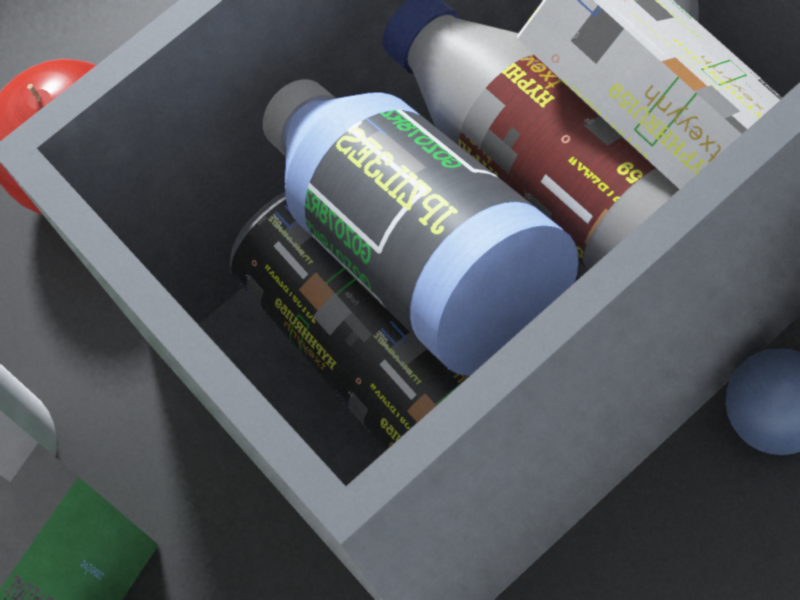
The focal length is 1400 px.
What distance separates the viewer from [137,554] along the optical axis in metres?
0.592

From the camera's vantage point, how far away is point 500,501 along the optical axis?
491mm

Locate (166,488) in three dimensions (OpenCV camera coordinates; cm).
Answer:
(-10.3, 8.3, 61.8)

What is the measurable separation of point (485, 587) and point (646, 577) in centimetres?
6.7

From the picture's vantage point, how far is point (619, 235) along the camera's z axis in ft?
1.590

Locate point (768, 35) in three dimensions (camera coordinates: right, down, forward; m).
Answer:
(0.161, -0.115, 0.611)

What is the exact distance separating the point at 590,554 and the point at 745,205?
7.07 inches

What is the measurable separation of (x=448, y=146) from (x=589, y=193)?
0.052 metres

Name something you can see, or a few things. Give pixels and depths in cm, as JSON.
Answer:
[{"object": "ball", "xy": [767, 401], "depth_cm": 54.6}]

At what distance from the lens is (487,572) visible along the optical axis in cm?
53.9

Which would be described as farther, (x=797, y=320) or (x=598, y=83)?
(x=797, y=320)

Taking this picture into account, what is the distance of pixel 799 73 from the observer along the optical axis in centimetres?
61.2

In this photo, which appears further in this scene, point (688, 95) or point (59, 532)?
point (59, 532)

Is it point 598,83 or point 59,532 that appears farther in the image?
point 59,532

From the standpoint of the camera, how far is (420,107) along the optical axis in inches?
25.71

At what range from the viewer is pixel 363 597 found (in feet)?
1.907

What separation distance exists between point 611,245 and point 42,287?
309 mm

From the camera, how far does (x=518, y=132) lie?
504 millimetres
